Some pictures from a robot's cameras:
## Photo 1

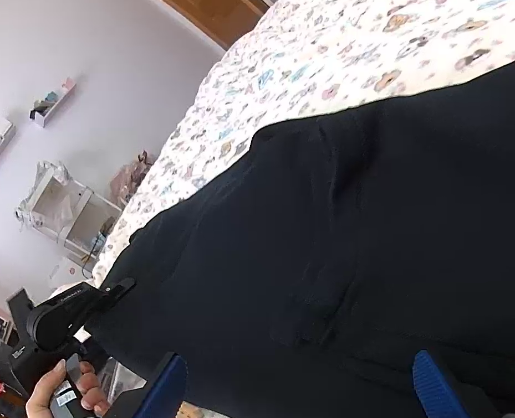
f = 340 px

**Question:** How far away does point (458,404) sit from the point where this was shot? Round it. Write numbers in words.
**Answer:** six centimetres

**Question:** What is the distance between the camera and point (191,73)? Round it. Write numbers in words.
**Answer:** three hundred centimetres

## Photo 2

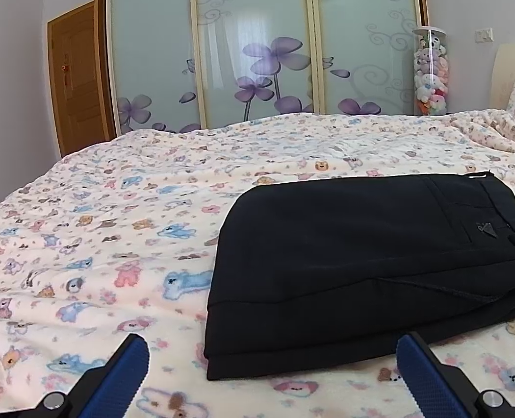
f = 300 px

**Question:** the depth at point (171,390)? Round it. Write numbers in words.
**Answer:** fifteen centimetres

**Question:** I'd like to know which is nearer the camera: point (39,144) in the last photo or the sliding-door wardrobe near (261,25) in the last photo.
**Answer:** the sliding-door wardrobe near (261,25) in the last photo

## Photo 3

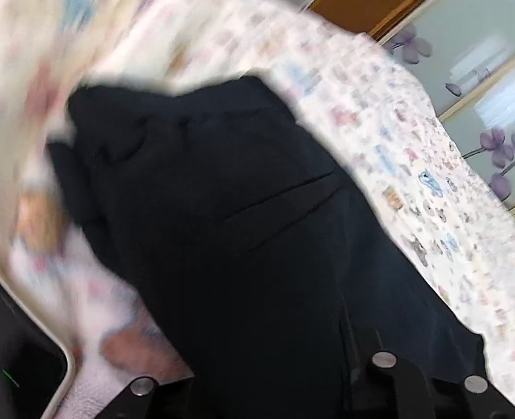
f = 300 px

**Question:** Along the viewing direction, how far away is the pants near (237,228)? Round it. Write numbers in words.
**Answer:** thirteen centimetres

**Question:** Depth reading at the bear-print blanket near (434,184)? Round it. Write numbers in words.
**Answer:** forty-seven centimetres

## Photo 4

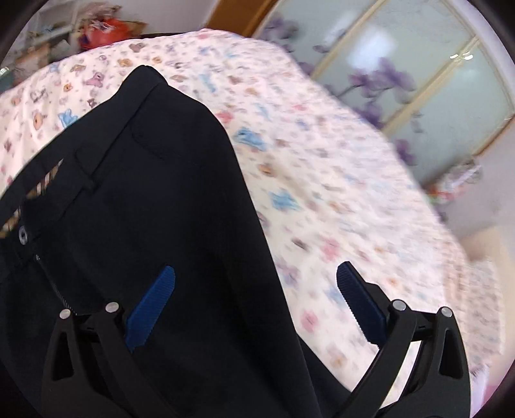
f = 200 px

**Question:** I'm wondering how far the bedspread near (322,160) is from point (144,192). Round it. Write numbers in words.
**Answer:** thirty-three centimetres

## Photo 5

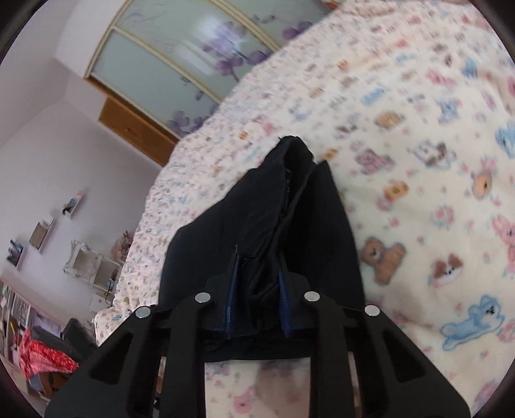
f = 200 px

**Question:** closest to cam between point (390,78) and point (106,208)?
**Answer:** point (390,78)

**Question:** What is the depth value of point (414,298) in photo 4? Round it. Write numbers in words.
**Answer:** thirty centimetres

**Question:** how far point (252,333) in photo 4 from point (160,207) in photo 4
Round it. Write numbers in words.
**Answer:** fifteen centimetres

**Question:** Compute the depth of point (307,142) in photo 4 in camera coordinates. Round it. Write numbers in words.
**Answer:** thirty-eight centimetres

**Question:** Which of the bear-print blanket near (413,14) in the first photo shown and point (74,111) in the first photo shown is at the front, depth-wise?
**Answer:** the bear-print blanket near (413,14) in the first photo shown

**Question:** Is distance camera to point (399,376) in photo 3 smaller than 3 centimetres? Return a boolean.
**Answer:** false

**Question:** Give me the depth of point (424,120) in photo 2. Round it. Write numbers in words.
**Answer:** one hundred one centimetres

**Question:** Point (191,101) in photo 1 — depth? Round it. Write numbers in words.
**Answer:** two hundred ninety-four centimetres

